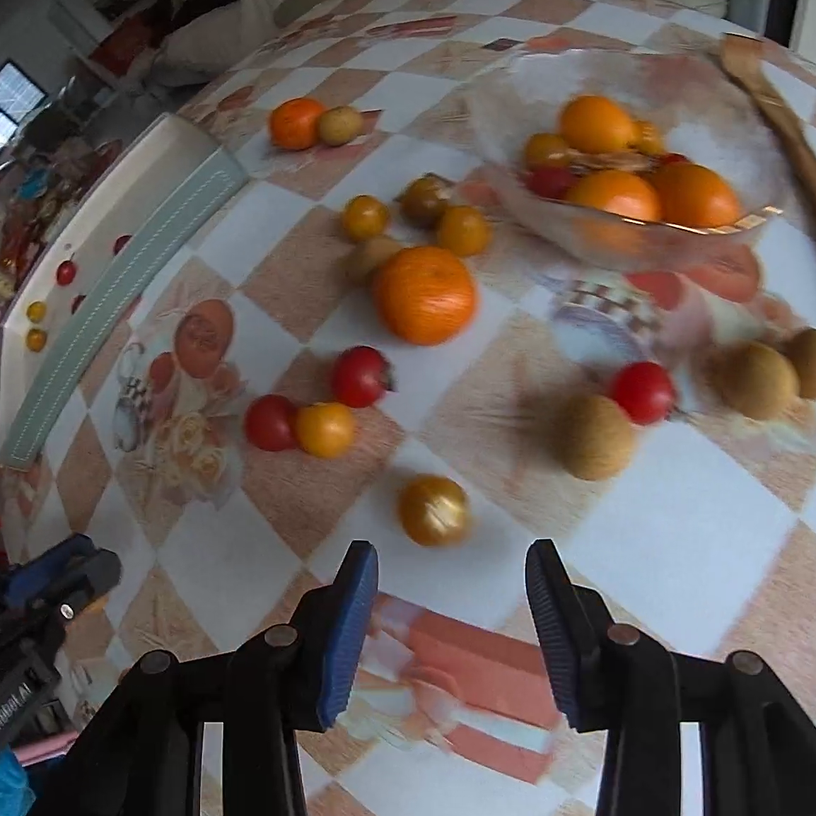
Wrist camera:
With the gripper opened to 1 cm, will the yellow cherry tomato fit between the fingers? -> No.
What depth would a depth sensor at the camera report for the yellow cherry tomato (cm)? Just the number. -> 13.0
